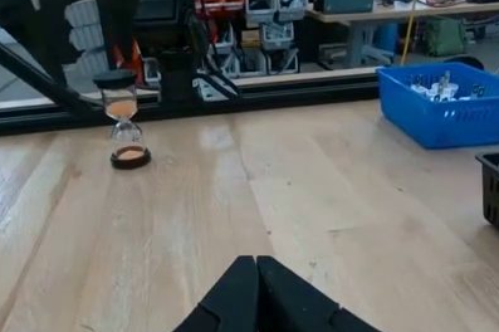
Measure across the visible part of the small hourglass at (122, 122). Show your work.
Real size ≈ 10.4 cm
Edges: (114, 71), (131, 169)
Size in pixels = √((131 - 114)² + (169 - 71)²) = 99 px
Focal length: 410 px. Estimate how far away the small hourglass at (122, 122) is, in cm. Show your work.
Depth = focal length × real size / size in pixels = 410 × 10.4 / 99 = 43.1 cm
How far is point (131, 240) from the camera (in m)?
0.34
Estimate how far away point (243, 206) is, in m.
0.37
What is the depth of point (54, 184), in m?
0.44
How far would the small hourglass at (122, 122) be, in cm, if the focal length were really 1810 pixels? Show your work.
Depth = focal length × real size / size in pixels = 1810 × 10.4 / 99 = 190.1 cm
